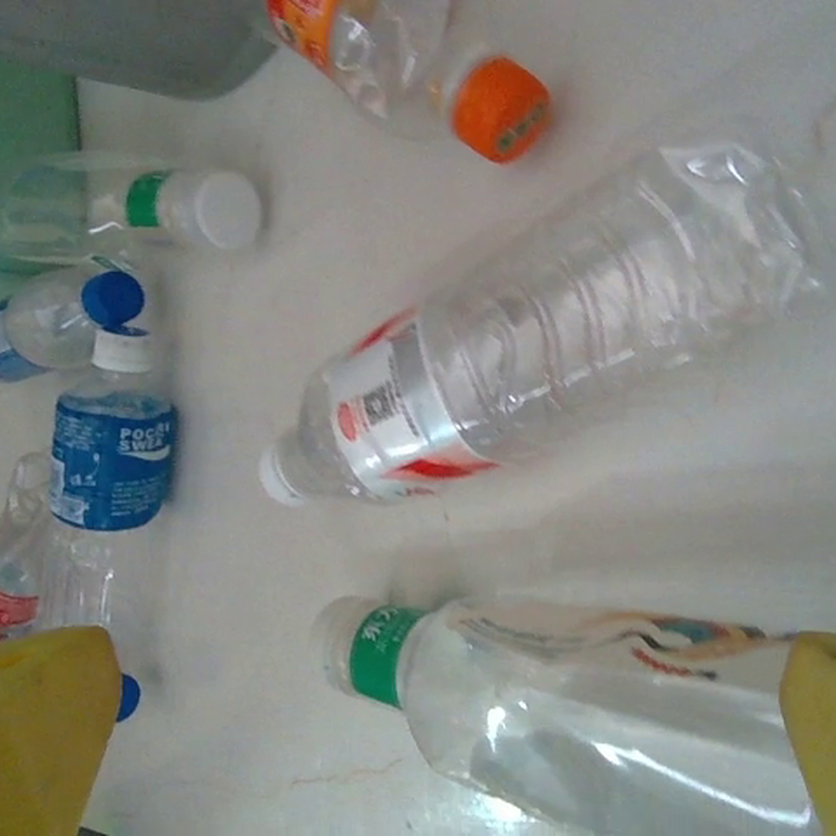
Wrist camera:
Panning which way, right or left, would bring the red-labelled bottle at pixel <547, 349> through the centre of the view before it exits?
Right.
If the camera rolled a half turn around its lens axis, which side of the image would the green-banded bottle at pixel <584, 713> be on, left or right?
Left.
